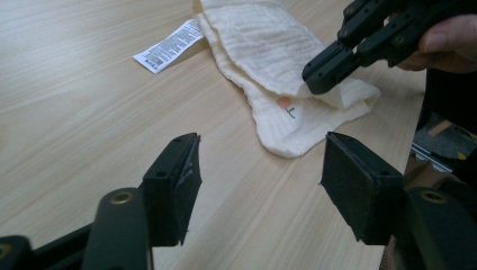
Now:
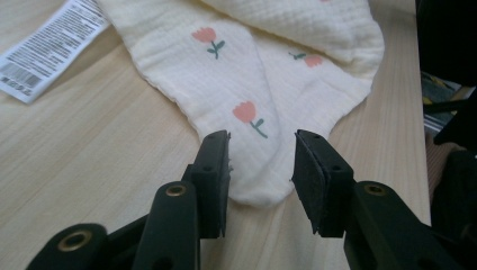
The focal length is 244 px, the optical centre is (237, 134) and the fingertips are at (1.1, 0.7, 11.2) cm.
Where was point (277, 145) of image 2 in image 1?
[300, 124]
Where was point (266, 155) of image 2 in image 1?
[291, 128]
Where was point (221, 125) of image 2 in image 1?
[267, 107]
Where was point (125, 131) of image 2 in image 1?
[206, 99]
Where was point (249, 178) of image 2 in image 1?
[278, 139]
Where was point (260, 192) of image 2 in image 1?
[283, 146]
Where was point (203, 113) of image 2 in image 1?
[258, 96]
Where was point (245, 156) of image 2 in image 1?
[279, 127]
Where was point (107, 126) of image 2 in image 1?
[196, 94]
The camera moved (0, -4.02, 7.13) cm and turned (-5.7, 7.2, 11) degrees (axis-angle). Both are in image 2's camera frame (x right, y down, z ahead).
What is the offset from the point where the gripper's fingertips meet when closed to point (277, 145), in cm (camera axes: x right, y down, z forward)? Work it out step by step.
Match in image 1: (300, 124)
Lens distortion: small
Without the rotation = (300, 124) rotated by (5.7, -7.2, -11) degrees = (264, 91)
Parallax in y = 91 − 145 = -54 px
Pixels from centre = 91 − 134 = -43 px
Depth = (focal length × move down − pixels from centre × move ahead) / parallax = (244 × (-4.02) − (-43) × 7.13) / (-54) = (-980.88 − (-306.59)) / (-54) = -674.29 / (-54) = 12.5 cm
Right of the camera = (x − centre x) × depth / focal length = (277 − 237) × 12.5 / 244 = 2.0 cm
Down from the camera = (y − centre y) × depth / focal length = (145 − 134) × 12.5 / 244 = 0.6 cm
From the fingertips = (right, down, depth) − fingertips = (2.0, 0.6, 12.5) − (1.1, 0.7, 11.2) = (0.9, -0.1, 1.3) cm
Would the fingertips close on that exact spot? maybe
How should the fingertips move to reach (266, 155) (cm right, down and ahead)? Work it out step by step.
Match in image 1: (291, 128)
Lens distortion: small
Without the rotation = (291, 128) rotated by (5.7, -7.2, -11) degrees = (256, 97)
Parallax in y = 97 − 155 = -58 px
Pixels from centre = 97 − 134 = -37 px
Depth = (focal length × move down − pixels from centre × move ahead) / parallax = (244 × (-4.02) − (-37) × 7.13) / (-58) = (-980.88 − (-263.81)) / (-58) = -717.07 / (-58) = 12.4 cm
Right of the camera = (x − centre x) × depth / focal length = (266 − 237) × 12.4 / 244 = 1.5 cm
Down from the camera = (y − centre y) × depth / focal length = (155 − 134) × 12.4 / 244 = 1.1 cm
From the fingertips = (right, down, depth) − fingertips = (1.5, 1.1, 12.4) − (1.1, 0.7, 11.2) = (0.4, 0.4, 1.2) cm
Would the fingertips close on that exact spot? maybe
